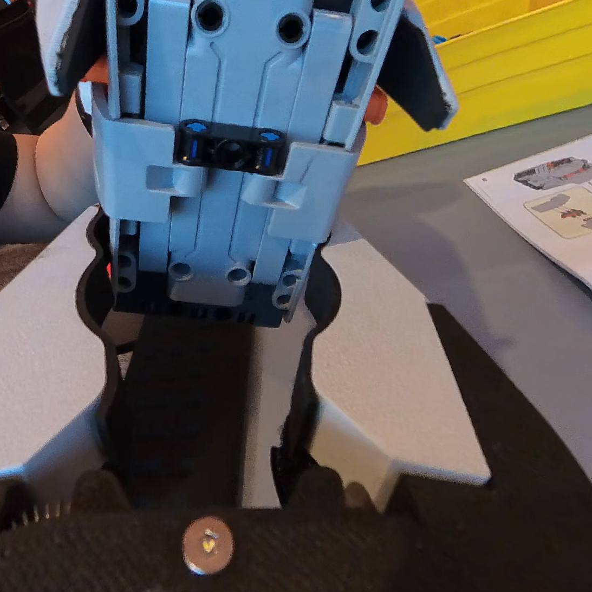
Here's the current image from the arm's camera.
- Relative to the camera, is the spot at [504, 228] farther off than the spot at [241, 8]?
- Yes.
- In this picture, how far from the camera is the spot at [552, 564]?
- 6.3 cm.
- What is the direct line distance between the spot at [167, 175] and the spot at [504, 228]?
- 31.4 cm.
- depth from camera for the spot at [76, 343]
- 7.7 cm.
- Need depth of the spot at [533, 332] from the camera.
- 29.2 cm.
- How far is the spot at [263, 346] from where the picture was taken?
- 33.4 cm.
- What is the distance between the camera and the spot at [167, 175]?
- 9.4 cm.
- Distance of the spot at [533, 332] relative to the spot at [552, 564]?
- 25.2 cm.
